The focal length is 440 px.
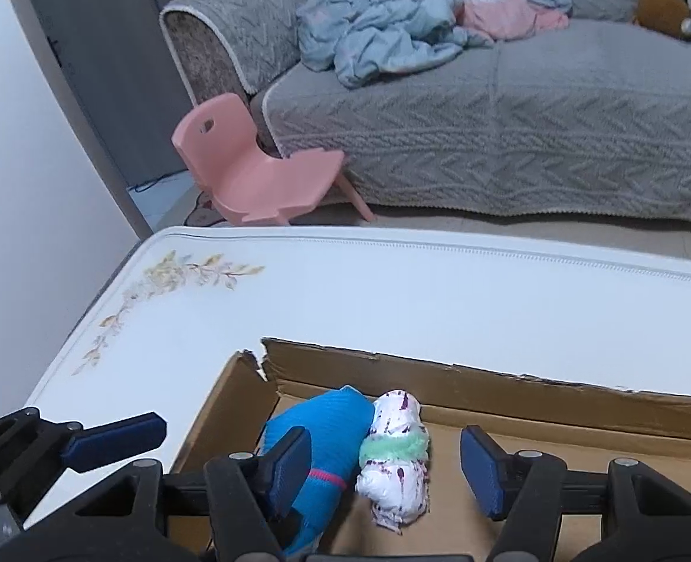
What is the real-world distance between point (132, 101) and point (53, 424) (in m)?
2.052

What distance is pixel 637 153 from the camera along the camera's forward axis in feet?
2.539

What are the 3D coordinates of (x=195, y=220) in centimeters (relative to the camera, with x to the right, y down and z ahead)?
(-55.8, -23.4, 156.0)

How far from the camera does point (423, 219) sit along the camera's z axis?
1.156m

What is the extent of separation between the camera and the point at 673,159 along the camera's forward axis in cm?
73.5

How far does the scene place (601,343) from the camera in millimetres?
246

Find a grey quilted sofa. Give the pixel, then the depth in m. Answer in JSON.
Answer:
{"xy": [507, 127], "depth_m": 0.879}

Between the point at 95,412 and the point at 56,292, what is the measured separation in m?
1.019

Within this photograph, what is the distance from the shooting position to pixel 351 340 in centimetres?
31.1

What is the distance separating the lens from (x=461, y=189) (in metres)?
1.041

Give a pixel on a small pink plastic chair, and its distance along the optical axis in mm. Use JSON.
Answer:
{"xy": [254, 167], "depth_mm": 1096}

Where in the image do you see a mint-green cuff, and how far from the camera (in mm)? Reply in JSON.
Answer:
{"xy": [396, 451], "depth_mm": 203}

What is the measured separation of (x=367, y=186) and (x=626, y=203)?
658 mm

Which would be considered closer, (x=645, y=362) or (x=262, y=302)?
(x=645, y=362)

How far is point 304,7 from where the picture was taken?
3.856 ft

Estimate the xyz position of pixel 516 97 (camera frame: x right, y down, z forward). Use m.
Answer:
(0.351, -0.402, 0.827)

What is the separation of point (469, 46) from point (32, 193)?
49.17 inches

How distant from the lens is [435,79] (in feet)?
2.960

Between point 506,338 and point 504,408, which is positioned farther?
point 506,338

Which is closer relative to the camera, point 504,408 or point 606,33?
point 504,408
